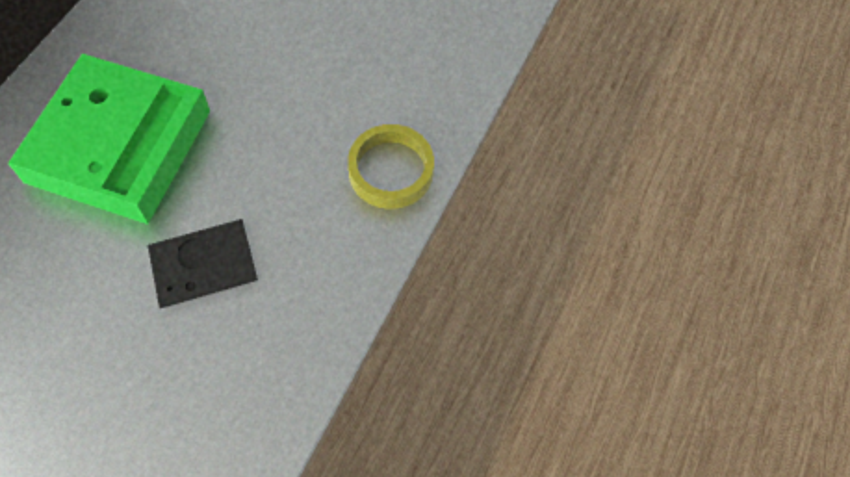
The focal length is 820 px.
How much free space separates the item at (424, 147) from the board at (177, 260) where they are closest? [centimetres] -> 12.5
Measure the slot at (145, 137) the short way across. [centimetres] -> 2.9
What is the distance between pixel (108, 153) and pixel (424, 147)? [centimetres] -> 34.1
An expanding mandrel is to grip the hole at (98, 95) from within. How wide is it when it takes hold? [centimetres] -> 2.1
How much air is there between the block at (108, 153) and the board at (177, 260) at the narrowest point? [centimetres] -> 2.8
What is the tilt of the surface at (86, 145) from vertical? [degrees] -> 90
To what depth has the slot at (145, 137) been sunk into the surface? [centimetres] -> 1.9
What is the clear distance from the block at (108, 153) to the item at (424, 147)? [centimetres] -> 17.9
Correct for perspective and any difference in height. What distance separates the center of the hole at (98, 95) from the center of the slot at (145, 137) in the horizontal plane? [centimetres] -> 8.1
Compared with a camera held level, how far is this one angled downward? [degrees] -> 65
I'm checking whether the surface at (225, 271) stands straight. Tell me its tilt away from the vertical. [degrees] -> 90
